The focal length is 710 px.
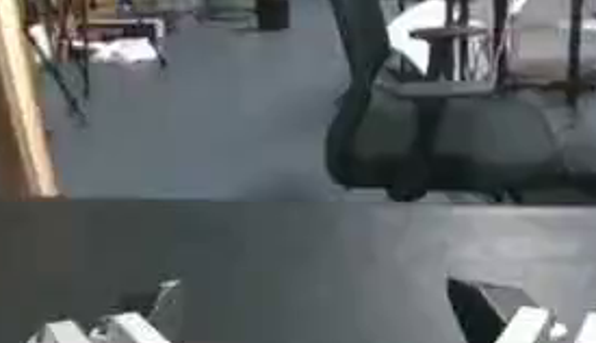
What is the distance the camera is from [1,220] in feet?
2.035

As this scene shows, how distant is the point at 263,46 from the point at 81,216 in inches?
173.38

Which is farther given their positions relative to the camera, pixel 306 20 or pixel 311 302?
pixel 306 20

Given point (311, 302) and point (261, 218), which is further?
point (261, 218)

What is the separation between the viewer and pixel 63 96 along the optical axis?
150.87 inches

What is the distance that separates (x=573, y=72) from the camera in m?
3.311

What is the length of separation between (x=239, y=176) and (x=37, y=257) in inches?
90.43

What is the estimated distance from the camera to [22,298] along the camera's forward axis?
0.498 meters

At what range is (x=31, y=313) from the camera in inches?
18.89

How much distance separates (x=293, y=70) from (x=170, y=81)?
0.758m

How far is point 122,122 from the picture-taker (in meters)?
3.576

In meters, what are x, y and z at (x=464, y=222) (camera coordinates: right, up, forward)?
(0.132, -0.039, 0.567)

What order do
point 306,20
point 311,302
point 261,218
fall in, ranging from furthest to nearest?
point 306,20, point 261,218, point 311,302

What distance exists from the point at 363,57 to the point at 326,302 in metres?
1.172

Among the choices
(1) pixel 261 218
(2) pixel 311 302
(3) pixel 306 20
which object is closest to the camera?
(2) pixel 311 302

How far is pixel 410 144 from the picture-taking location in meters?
1.576

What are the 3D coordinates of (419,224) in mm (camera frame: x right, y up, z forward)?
(96, -41, 568)

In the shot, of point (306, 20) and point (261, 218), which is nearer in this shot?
point (261, 218)

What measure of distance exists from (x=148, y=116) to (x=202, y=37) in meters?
1.824

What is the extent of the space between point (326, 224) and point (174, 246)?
0.401ft

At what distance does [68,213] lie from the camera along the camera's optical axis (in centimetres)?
62.6

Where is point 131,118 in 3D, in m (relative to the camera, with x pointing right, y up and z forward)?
(-0.869, 0.280, 3.643)

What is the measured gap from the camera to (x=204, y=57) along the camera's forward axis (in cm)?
474.5
